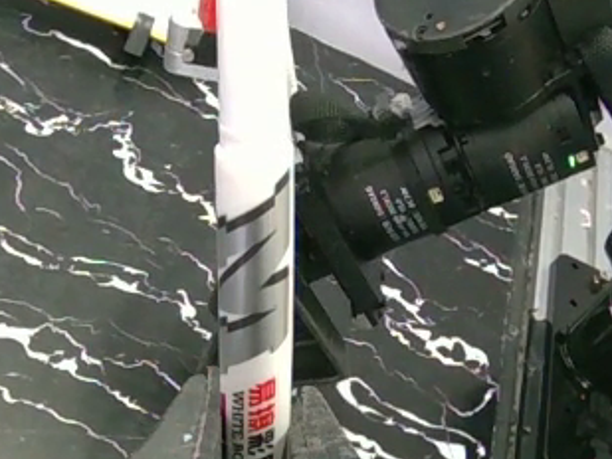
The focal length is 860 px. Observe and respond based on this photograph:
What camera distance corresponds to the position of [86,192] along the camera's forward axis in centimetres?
52.4

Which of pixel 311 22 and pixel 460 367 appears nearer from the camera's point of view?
pixel 460 367

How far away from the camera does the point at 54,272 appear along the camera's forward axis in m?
0.473

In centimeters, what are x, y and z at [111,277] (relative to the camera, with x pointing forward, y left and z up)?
(48.6, 11.1, -2.8)

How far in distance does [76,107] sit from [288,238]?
49.1 cm

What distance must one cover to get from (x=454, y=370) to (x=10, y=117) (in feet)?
1.058

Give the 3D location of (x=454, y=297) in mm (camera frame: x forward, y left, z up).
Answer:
(583, -100, -47)

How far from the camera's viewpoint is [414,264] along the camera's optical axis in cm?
59.1

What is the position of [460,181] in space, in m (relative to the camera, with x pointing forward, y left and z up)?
(0.353, -0.062, 0.019)

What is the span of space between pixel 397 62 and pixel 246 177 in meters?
0.663

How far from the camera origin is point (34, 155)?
529mm

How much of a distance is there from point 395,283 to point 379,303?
0.642ft

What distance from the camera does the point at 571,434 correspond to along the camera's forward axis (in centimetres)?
52.7

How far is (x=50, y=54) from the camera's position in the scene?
599mm

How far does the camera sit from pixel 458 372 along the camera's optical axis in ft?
1.756

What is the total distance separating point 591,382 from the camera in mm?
546

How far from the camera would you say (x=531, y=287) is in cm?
61.6

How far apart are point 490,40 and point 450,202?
3.28 inches

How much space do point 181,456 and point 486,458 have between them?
42.5 centimetres
